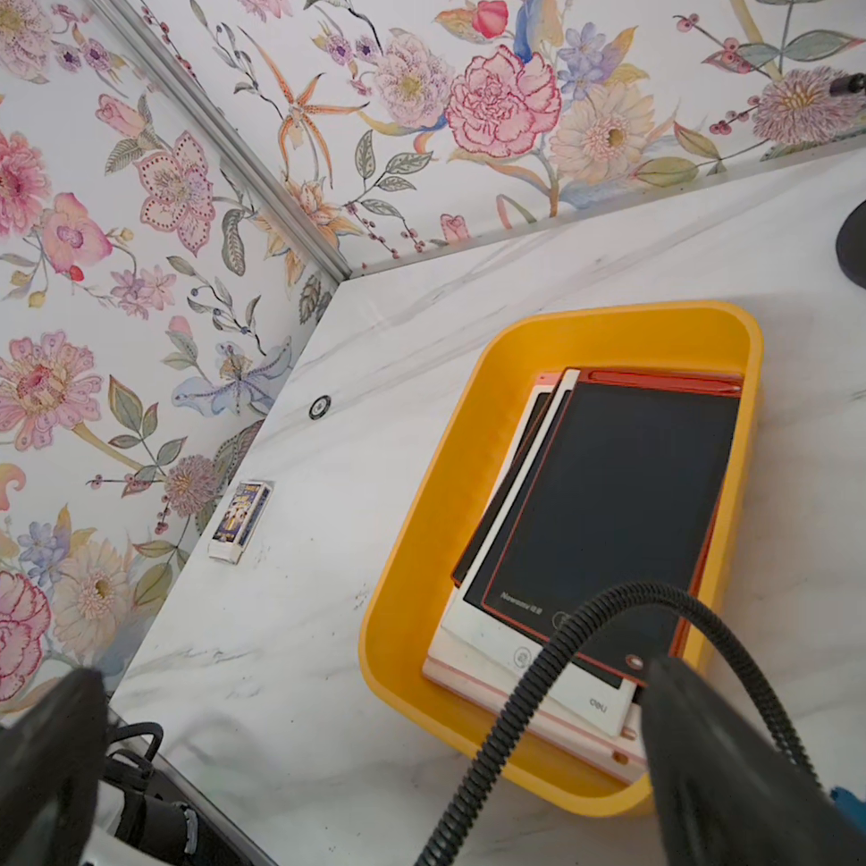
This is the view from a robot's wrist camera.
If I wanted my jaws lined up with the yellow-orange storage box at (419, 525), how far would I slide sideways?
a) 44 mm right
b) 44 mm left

a

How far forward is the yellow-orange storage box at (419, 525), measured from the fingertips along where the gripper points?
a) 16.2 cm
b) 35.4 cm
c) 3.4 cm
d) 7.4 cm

b

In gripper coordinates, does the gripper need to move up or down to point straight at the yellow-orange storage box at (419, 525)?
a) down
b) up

a

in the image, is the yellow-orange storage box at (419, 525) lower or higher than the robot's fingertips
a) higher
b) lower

a

